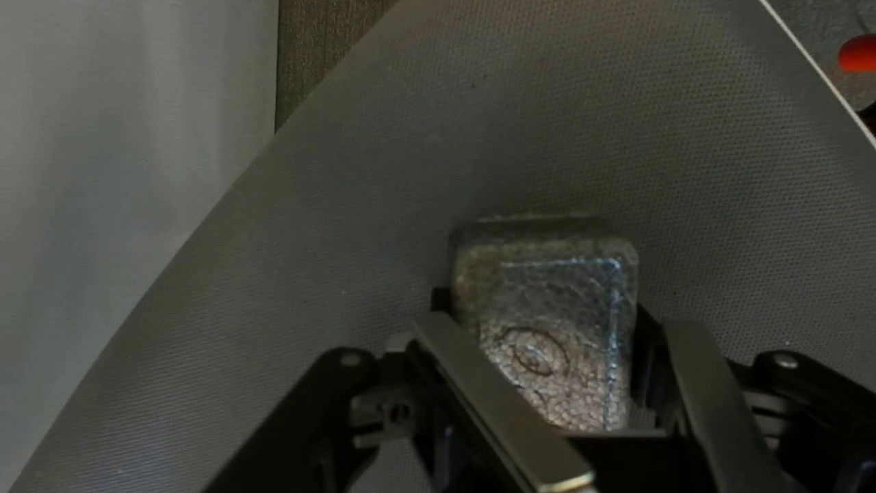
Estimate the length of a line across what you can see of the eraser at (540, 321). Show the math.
Actual size ≈ 4.9 cm
Edge pixels: (456, 319), (634, 324)
Apparent size = √((634 - 456)² + (324 - 319)²) = 178 px
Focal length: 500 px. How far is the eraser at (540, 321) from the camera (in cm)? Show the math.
Depth = focal length × actual size / apparent size = 500 × 4.9 / 178 = 13.8 cm
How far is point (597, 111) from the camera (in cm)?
17.3
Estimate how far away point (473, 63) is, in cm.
17.1
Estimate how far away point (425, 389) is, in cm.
11.2
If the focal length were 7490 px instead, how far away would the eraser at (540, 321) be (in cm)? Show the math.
Depth = focal length × actual size / apparent size = 7490 × 4.9 / 178 = 206.2 cm
